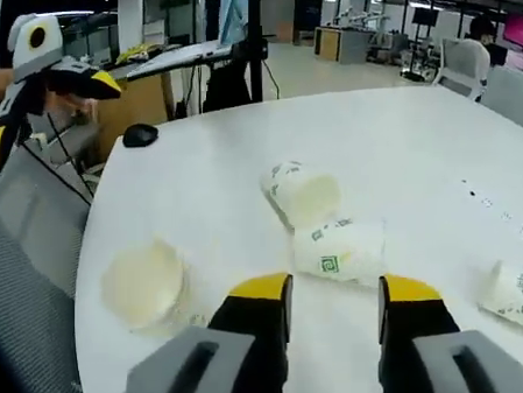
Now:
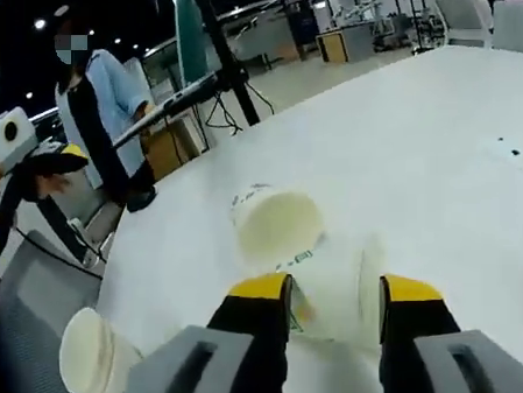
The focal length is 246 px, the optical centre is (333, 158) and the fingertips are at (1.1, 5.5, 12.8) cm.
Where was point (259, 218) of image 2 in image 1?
[306, 190]
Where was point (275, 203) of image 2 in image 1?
[321, 180]
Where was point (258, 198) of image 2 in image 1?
[307, 172]
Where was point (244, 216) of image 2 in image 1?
[294, 186]
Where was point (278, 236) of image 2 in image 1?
[316, 206]
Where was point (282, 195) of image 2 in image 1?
[326, 175]
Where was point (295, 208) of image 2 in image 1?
[328, 188]
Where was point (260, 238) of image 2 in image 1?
[304, 205]
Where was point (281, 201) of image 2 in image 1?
[322, 181]
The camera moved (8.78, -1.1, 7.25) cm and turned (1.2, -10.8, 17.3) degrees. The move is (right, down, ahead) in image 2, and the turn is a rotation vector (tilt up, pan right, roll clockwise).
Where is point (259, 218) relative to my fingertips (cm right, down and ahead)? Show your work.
Same point in image 1: (306, 190)
Lens distortion: small
Corrected for the turn = (306, 190) rotated by (-1.2, 10.8, -17.3) degrees = (363, 195)
Parallax in x = 363 - 259 = 104 px
Pixels from centre = 363 - 333 = 30 px
Depth = (focal length · move right - pixels from centre · move ahead) / parallax = (246 · 8.78 - 30 · 7.25) / 104 = (2159.88 - 217.5) / 104 = 1942.38 / 104 = 18.7 cm
Right of the camera ≈ -5.9 cm
Down from the camera ≈ 4.8 cm
From the fingertips = (right, down, depth) - fingertips = (-5.9, 4.8, 18.7) - (1.1, 5.5, 12.8) = (-7.0, -0.7, 5.9) cm
Would the fingertips close on that exact spot? no
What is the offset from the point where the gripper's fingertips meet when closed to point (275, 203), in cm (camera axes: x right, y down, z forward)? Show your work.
Same point in image 1: (321, 180)
Lens distortion: small
Corrected for the turn = (321, 180) rotated by (-1.2, 10.8, -17.3) degrees = (375, 181)
Parallax in x = 375 - 275 = 100 px
Pixels from centre = 375 - 333 = 42 px
Depth = (focal length · move right - pixels from centre · move ahead) / parallax = (246 · 8.78 - 42 · 7.25) / 100 = (2159.88 - 304.5) / 100 = 1855.38 / 100 = 18.6 cm
Right of the camera ≈ -4.5 cm
Down from the camera ≈ 3.5 cm
From the fingertips = (right, down, depth) - fingertips = (-4.5, 3.5, 18.6) - (1.1, 5.5, 12.8) = (-5.6, -2.0, 5.8) cm
Would the fingertips close on that exact spot? no
